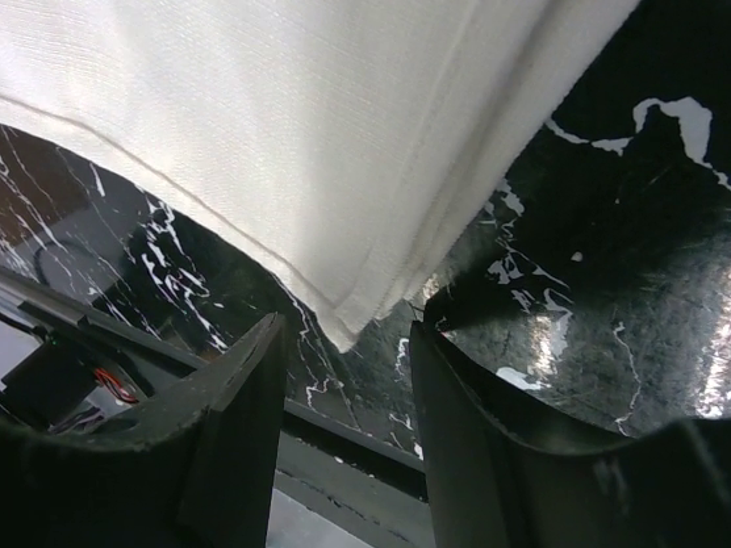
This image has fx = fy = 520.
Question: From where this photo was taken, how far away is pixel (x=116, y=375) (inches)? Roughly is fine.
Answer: Depth: 17 in.

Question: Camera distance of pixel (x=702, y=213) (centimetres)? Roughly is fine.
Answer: Approximately 9 cm.

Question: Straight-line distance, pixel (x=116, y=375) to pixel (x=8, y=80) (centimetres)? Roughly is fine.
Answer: Around 33 cm.

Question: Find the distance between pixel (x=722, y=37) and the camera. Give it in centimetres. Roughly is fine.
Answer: 7 cm, roughly.

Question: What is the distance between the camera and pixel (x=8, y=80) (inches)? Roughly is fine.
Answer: Depth: 6 in.

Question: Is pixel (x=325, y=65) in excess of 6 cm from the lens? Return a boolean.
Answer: True

